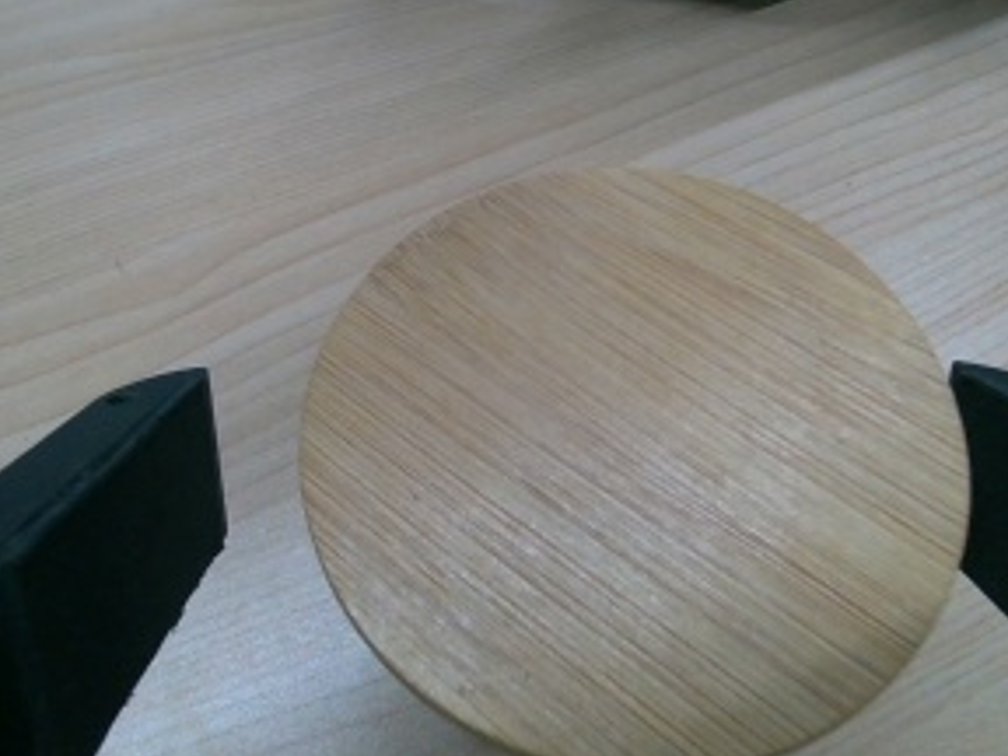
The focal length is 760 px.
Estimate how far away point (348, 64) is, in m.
0.217
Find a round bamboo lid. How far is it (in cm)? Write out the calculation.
Location: (631, 446)
Endpoints: (302, 469), (964, 469)
Size in the image = 964 - 302 = 662 px
Real size ≈ 5.8 cm
Distance = focal length × real size / size in the image = 760 × 5.8 / 662 = 6.7 cm
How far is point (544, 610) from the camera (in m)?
0.061
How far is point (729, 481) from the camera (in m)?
0.066
